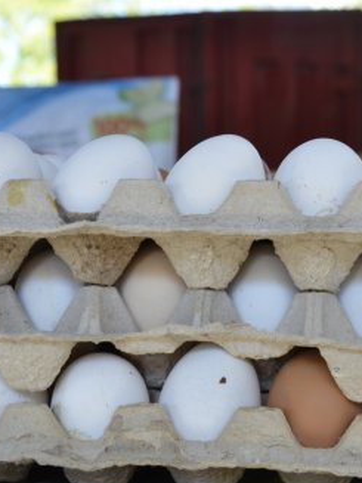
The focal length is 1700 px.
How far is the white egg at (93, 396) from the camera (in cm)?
73.7
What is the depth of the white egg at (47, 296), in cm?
76.2
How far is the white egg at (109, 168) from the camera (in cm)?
75.4
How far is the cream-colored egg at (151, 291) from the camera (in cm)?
75.6
